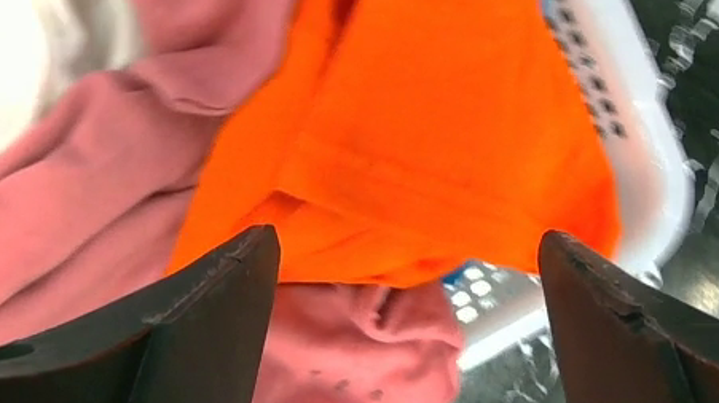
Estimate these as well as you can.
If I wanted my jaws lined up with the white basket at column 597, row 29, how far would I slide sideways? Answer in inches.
Looks like 2.8 in right.

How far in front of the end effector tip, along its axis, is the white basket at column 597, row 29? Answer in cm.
I'd say 11.5 cm.

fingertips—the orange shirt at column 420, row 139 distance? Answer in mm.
Estimated at 52 mm.

